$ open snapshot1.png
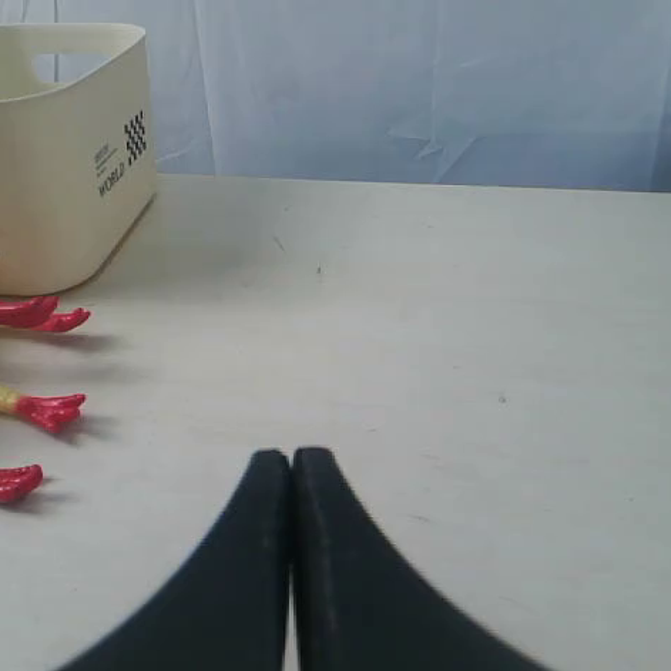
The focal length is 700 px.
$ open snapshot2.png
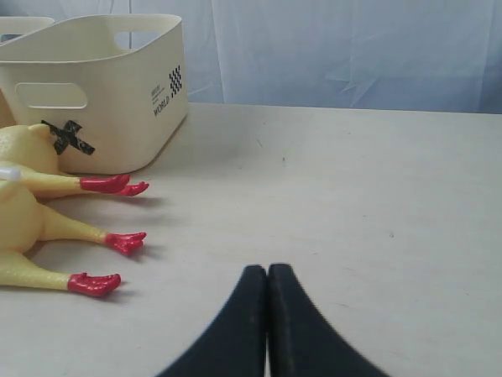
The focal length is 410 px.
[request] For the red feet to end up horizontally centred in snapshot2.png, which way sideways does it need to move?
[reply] Right.
